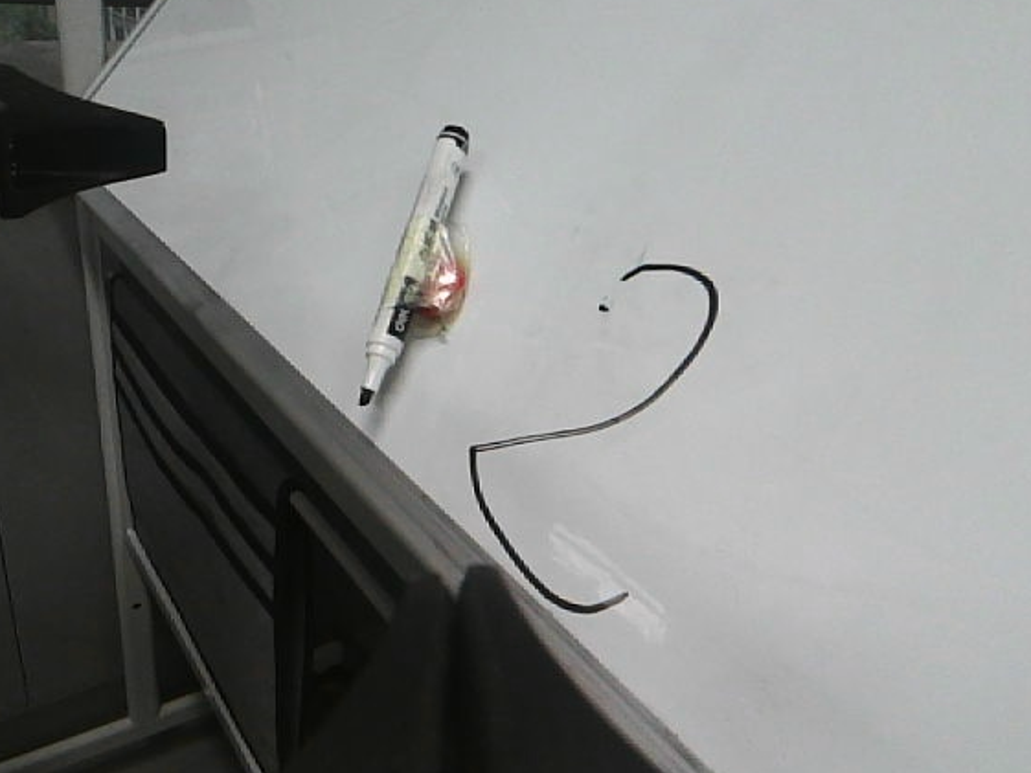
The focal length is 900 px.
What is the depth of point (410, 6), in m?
0.531
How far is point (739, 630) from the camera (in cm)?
25.4
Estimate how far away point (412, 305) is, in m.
0.378
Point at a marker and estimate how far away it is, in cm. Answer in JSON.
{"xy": [436, 193], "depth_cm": 39.2}
